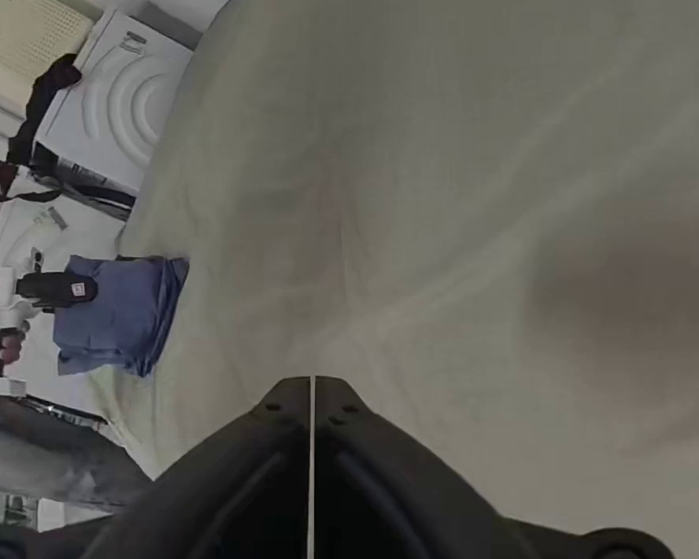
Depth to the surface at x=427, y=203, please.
253mm.

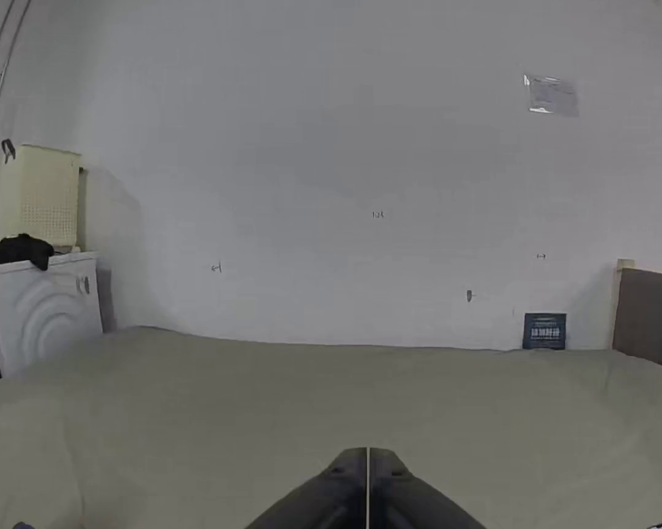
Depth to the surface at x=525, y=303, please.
1130mm.

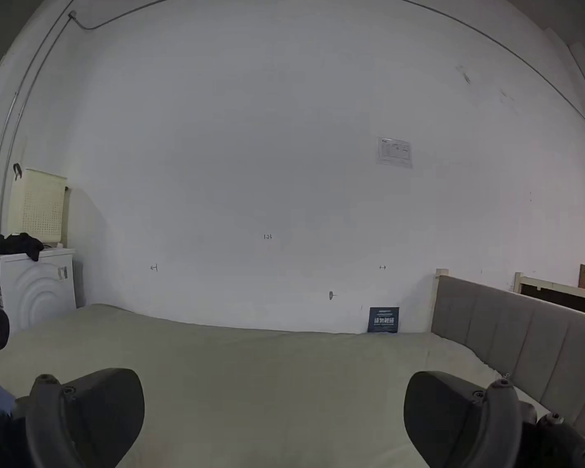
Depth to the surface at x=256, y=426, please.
416mm.

